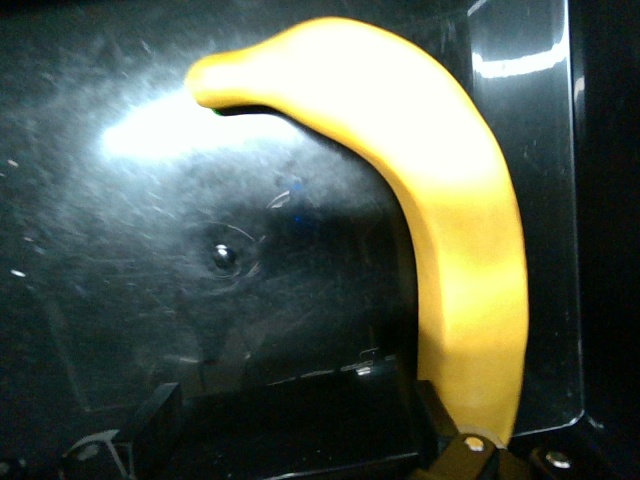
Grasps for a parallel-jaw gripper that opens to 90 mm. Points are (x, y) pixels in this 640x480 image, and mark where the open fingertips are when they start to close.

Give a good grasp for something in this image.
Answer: [[377, 247], [502, 151]]

